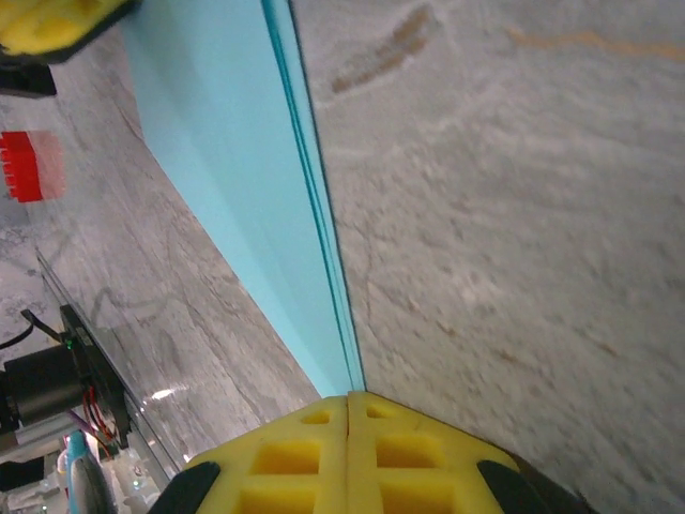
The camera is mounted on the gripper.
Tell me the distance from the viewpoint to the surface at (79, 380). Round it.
38 cm
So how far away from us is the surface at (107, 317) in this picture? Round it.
31 cm
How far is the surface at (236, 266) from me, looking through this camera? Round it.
12 cm
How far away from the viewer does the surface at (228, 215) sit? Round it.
12 cm
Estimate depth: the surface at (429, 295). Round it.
7 cm
